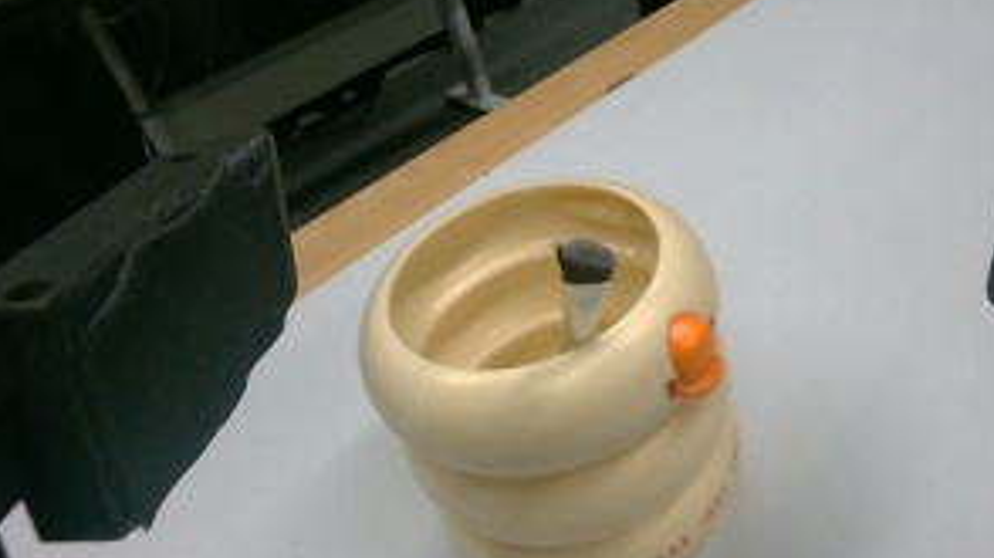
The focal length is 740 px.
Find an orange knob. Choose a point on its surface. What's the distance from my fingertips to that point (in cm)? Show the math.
Where the fingertips would meet: at (653, 202), depth ≈ 11.2 cm
Orange knob: at (691, 329), depth ≈ 18.2 cm
Ahead = object depth - fingertip depth = 18.2 - 11.2 = 7.0 cm
Right of the fingertips ≈ 1.6 cm
Down from the fingertips ≈ 3.3 cm
Straight-line distance = √(ahead² + right² + down²) = √(7.0² + 1.6² + 3.3²) = 7.9 cm
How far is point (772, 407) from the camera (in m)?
0.269
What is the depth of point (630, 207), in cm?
22.6
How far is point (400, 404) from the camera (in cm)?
18.5
